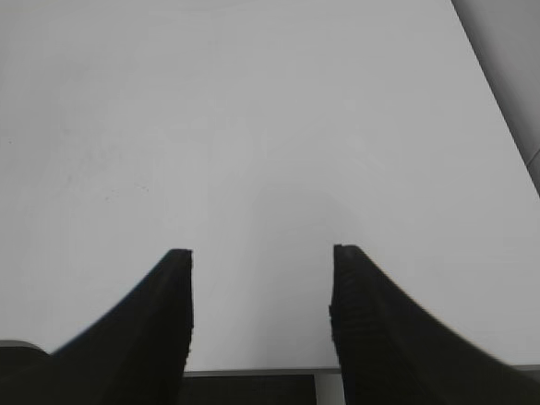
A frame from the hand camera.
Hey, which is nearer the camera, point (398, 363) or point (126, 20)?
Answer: point (398, 363)
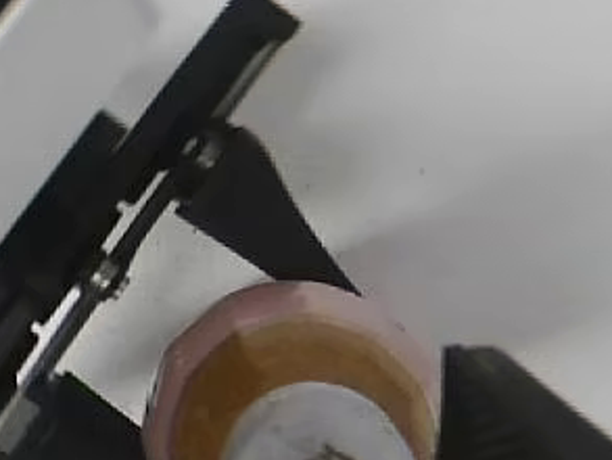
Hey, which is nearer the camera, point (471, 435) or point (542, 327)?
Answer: point (471, 435)
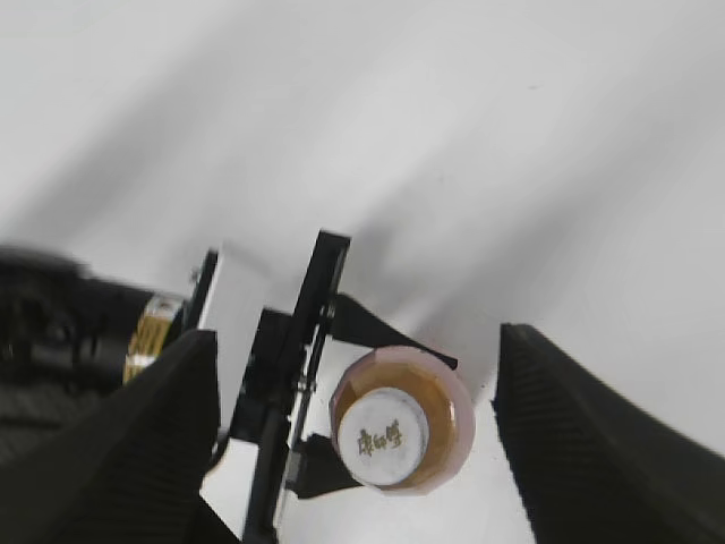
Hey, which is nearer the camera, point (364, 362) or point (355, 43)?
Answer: point (364, 362)
